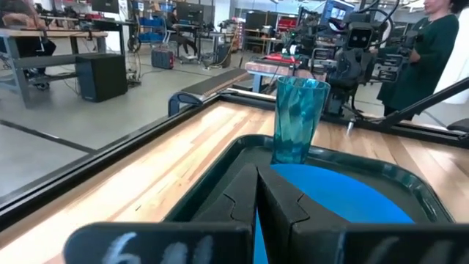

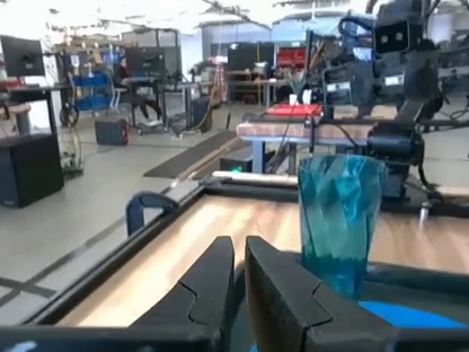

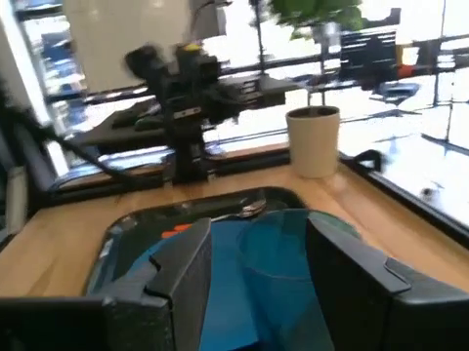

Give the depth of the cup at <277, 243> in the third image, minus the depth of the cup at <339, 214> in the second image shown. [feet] -0.4 feet
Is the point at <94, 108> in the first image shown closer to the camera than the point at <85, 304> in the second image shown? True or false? false
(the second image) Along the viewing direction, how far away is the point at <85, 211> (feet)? 10.2 feet
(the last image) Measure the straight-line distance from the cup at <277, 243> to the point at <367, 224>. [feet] 1.0 feet
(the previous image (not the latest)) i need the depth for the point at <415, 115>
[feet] 2.1 feet
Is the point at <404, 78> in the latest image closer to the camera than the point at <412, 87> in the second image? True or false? false
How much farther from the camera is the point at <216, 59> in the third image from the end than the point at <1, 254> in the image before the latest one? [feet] 10.2 feet
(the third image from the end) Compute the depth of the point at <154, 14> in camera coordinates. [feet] 16.2 feet
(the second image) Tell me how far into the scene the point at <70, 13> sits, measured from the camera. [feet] 16.1 feet
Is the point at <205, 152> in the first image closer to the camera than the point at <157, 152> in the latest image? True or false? true
